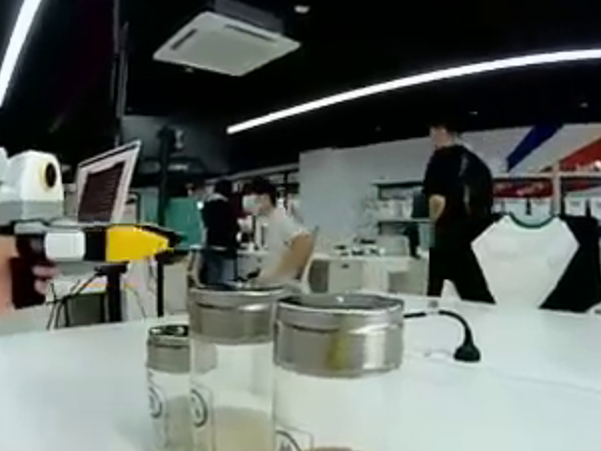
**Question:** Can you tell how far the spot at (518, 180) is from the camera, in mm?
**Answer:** Looks like 4753mm.

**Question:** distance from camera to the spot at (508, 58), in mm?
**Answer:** Looks like 3101mm.

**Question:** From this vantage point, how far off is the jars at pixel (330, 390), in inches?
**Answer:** 6.0in, roughly.

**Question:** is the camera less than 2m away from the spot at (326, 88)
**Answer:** no

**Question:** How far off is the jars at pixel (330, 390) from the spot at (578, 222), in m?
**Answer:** ~1.132m

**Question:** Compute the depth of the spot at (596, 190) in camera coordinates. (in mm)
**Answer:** It's 3986mm away.

